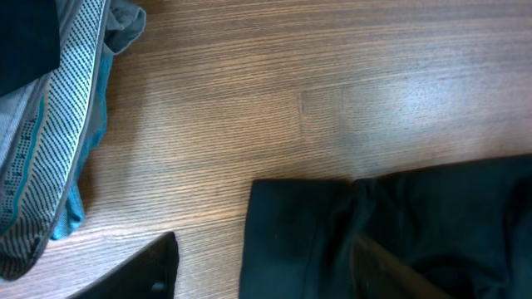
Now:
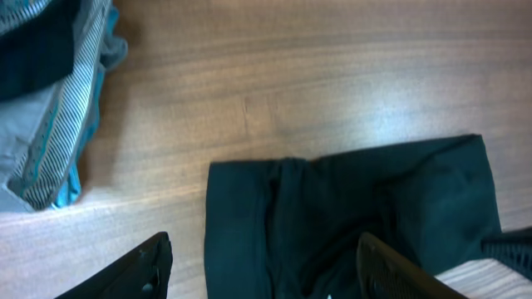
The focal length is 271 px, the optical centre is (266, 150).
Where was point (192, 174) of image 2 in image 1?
[229, 194]
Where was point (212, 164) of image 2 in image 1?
[255, 181]
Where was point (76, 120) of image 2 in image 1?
[71, 134]
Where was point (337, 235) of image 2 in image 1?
hidden
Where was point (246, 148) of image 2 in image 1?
[299, 160]
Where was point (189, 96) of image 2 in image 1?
[229, 89]
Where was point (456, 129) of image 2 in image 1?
out of view
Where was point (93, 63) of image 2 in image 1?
[95, 45]
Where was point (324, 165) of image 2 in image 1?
[396, 185]
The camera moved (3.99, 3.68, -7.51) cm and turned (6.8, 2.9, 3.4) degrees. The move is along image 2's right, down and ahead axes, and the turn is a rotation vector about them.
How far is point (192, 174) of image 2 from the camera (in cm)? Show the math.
Same point in image 1: (229, 194)
Lens distortion: small
Without the rotation = (229, 194) rotated by (-6.8, -2.9, -3.4) degrees = (217, 231)
Shift in y = 231 - 174 = 57 px
Pixels from centre = 231 - 150 = 81 px
Depth = (focal length × move down - pixels from centre × move ahead) / shift = (271 × 3.68 - 81 × (-7.51)) / 57 = (997.28 - (-608.31)) / 57 = 1605.59 / 57 = 28.2 cm
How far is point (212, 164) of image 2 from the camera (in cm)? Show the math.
Same point in image 1: (255, 181)
Lens distortion: small
Without the rotation = (255, 181) rotated by (-6.8, -2.9, -3.4) degrees = (244, 215)
Shift in y = 215 - 164 = 51 px
Pixels from centre = 215 - 150 = 65 px
Depth = (focal length × move down - pixels from centre × move ahead) / shift = (271 × 3.68 - 65 × (-7.51)) / 51 = (997.28 - (-488.15)) / 51 = 1485.43 / 51 = 29.1 cm
